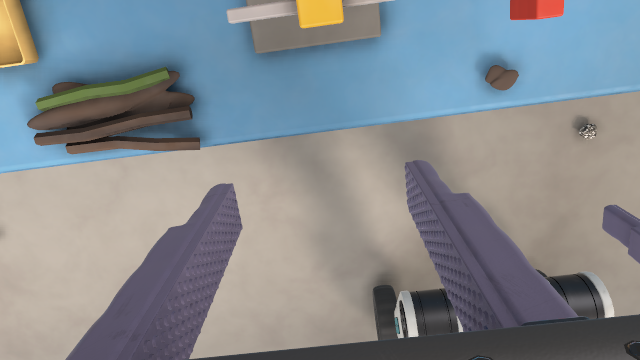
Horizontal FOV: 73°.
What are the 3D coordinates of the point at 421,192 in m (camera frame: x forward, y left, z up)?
(0.167, -0.039, -0.005)

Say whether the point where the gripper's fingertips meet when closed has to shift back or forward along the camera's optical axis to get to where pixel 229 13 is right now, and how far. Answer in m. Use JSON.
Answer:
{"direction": "forward", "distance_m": 0.304}

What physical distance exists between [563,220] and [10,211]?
59.29 inches

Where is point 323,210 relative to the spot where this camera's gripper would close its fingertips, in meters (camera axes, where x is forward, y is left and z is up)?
(0.972, -0.009, -0.075)

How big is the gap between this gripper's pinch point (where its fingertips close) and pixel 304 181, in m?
0.945

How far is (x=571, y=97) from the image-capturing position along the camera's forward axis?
2.170 ft

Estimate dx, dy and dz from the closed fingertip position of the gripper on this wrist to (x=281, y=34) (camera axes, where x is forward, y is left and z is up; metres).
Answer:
(0.399, 0.054, 0.210)

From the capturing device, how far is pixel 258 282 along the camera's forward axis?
4.125ft

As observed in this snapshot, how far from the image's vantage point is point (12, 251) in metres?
1.231

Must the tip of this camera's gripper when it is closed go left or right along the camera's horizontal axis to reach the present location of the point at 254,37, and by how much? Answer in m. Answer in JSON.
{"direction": "left", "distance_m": 0.092}

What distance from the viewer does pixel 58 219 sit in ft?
3.926

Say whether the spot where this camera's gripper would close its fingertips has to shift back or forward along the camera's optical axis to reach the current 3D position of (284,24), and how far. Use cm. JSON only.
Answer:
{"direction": "forward", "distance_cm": 39.5}

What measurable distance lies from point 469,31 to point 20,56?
657 mm

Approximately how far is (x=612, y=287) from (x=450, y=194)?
4.541 feet

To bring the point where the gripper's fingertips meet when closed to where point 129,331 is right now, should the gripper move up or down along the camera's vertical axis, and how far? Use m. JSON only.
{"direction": "down", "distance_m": 0.029}

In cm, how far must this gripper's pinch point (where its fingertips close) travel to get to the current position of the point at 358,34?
45.3

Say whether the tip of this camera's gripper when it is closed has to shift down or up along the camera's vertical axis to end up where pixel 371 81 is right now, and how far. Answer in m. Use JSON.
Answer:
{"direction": "up", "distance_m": 0.155}

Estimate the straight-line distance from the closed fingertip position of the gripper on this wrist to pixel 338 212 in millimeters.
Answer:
978

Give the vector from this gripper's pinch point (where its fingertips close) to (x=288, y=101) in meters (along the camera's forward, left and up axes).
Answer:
(0.455, 0.049, 0.127)

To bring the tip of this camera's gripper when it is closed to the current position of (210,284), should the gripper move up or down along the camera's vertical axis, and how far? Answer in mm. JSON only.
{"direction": "down", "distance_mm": 30}
